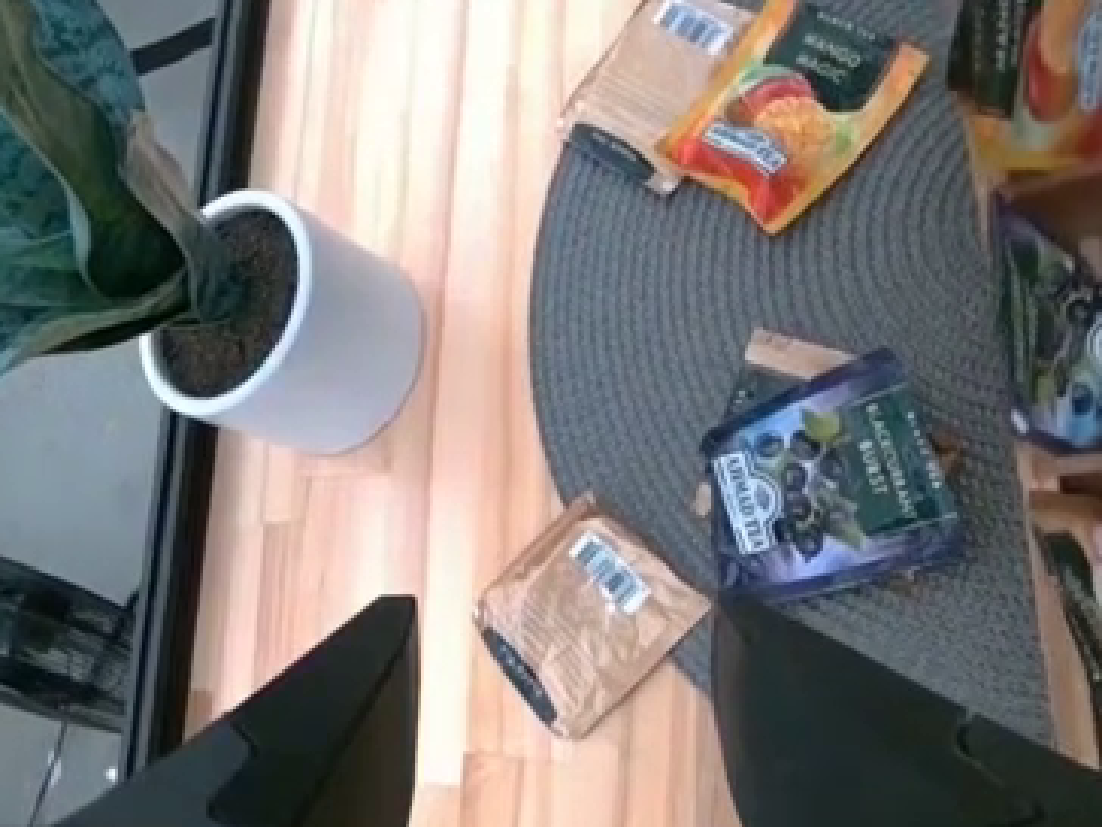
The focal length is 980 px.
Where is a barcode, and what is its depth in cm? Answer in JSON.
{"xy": [616, 583], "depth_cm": 33.8}
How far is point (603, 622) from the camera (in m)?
0.341
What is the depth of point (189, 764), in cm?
6.8
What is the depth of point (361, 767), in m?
0.076
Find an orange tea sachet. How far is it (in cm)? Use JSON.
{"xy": [812, 86], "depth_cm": 34.1}
